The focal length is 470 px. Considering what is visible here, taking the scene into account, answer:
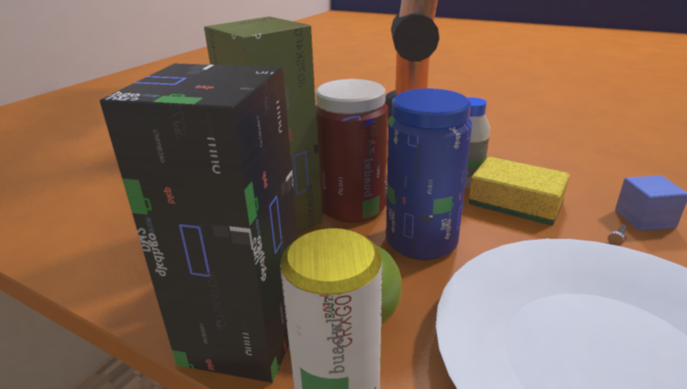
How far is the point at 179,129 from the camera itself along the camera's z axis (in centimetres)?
24.8

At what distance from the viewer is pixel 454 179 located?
411 millimetres

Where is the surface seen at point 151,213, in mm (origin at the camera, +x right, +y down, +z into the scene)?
(-114, 11, 282)

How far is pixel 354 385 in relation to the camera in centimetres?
26.0

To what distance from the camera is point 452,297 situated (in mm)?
377

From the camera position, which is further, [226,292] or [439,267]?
[439,267]

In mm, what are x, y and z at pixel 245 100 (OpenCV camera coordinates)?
(-51, -49, 250)

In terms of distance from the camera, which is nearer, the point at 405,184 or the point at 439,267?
the point at 405,184

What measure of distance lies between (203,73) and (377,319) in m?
0.179

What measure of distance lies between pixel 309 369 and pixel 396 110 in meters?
0.227

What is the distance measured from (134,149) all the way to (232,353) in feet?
0.513

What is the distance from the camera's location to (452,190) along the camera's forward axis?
415 millimetres

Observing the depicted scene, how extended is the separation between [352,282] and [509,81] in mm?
833

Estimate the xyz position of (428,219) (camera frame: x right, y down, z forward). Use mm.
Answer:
(76, 22, 425)

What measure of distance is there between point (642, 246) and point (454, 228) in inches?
7.56

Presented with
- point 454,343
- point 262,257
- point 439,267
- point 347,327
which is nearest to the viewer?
point 347,327

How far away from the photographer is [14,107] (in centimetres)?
88.3

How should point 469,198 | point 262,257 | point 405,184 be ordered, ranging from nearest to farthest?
point 262,257 < point 405,184 < point 469,198

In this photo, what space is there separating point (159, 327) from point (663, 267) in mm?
425

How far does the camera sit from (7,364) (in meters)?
1.018

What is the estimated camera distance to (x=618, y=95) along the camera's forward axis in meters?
0.857

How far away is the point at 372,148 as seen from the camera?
47.1 centimetres
